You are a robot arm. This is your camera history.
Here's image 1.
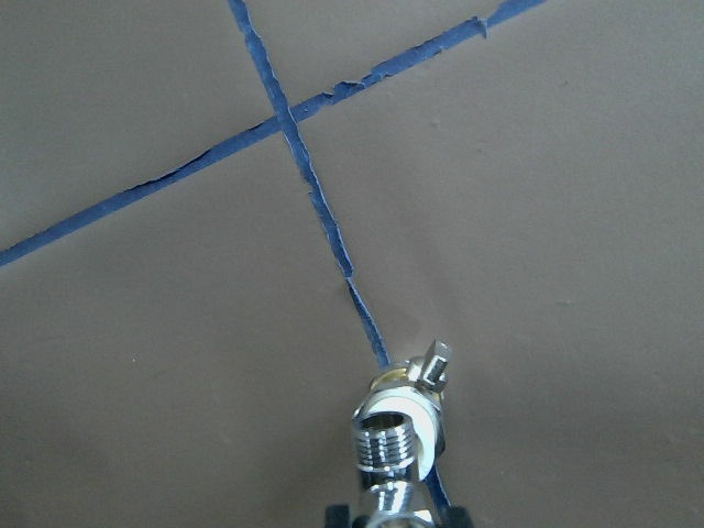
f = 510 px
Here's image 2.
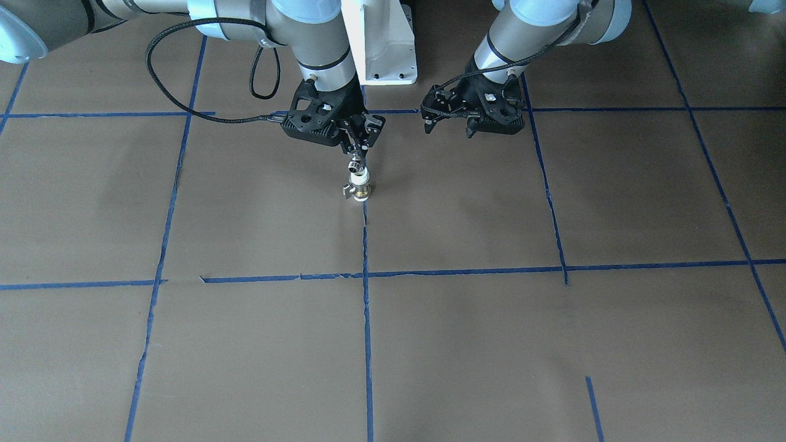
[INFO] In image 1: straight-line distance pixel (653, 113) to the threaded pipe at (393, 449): 23 centimeters
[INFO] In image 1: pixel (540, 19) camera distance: 28 centimeters
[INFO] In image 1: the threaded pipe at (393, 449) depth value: 19 centimeters
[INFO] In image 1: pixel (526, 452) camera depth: 29 centimeters
